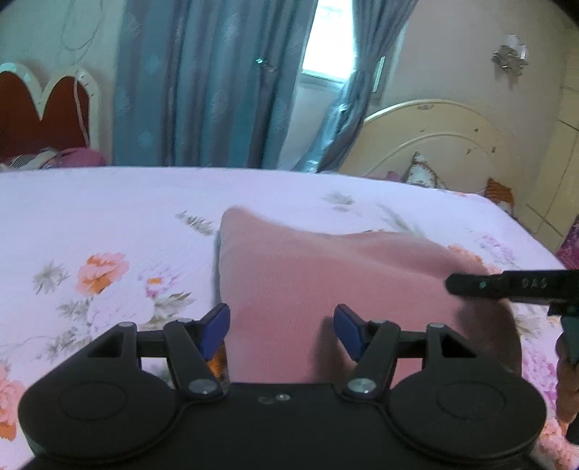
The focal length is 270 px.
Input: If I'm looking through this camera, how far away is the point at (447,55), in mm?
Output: 1063 mm.
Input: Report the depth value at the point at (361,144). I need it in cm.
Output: 131.7 cm.
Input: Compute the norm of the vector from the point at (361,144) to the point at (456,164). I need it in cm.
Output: 73.7 cm.
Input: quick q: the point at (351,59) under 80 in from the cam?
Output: Yes.
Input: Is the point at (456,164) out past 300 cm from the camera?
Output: No.
